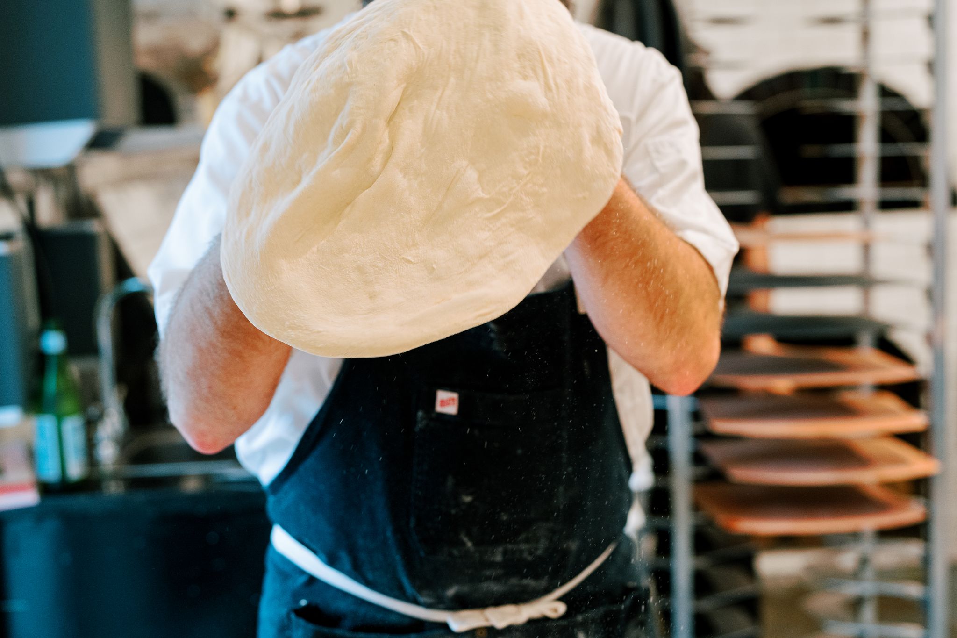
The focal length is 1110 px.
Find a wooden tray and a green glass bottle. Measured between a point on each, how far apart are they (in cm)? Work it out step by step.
Wooden tray: at (819, 461), depth ≈ 198.1 cm
Green glass bottle: at (58, 418), depth ≈ 210.8 cm
Difference across the image ≈ 140.2 cm
Depth difference = 210.8 − 198.1 = 12.7 cm
Straight-line distance = √(difference across the image² + depth difference²) = √(140.2² + 12.7²) = 140.8 cm
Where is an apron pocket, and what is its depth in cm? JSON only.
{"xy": [489, 475], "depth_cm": 95.9}
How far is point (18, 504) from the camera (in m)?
1.966
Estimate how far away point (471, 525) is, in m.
0.974
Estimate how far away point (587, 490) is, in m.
0.961
